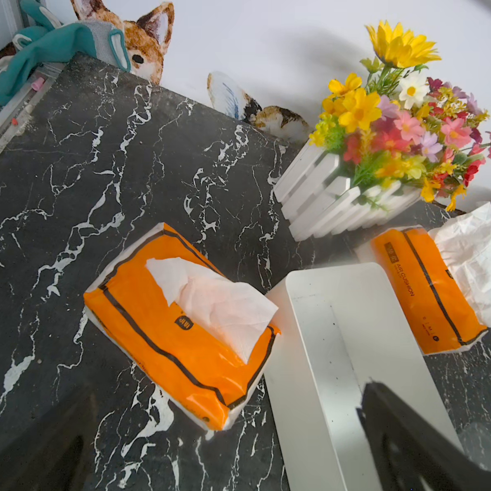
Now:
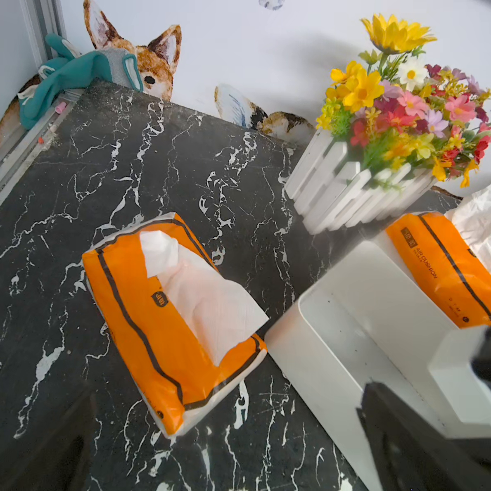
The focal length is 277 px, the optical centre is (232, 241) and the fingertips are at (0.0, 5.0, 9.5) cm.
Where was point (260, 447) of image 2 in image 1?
[229, 458]
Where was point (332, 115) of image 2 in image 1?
[326, 132]
